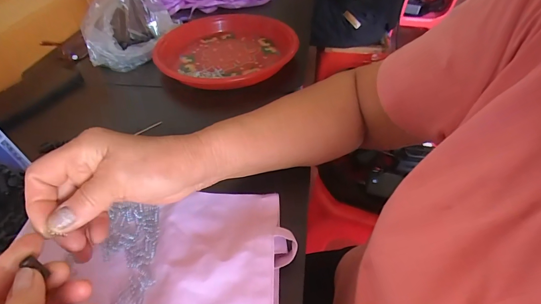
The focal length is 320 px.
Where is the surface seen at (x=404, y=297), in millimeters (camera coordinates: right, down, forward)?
(89, 97, 221)

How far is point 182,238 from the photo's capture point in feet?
0.940

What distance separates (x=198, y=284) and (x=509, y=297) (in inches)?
7.87

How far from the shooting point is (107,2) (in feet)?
1.627

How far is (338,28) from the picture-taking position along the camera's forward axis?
117.2 centimetres

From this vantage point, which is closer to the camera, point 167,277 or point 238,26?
point 167,277

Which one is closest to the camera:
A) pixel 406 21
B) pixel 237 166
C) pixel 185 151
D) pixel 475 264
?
pixel 475 264

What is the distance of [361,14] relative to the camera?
107.4cm

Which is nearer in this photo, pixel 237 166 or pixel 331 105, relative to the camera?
pixel 237 166

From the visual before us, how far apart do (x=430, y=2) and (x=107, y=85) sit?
179.4 centimetres

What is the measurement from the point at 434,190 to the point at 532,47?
4.13 inches

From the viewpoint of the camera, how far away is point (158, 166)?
0.230 meters

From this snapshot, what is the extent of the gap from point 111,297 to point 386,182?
0.556 meters

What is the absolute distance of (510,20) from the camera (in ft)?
0.698

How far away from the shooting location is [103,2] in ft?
1.620

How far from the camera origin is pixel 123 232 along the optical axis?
301 mm

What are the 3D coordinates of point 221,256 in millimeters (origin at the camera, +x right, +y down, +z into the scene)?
(-42, 87, 266)

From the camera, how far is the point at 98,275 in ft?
0.903

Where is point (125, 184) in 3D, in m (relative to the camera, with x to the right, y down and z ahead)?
(-0.104, 0.023, 0.220)

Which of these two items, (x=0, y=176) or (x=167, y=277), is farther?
(x=0, y=176)

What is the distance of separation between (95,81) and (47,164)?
36.2 cm

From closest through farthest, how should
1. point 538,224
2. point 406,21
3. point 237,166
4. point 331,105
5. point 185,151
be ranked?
point 538,224, point 185,151, point 237,166, point 331,105, point 406,21

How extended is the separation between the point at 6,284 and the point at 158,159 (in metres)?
0.118
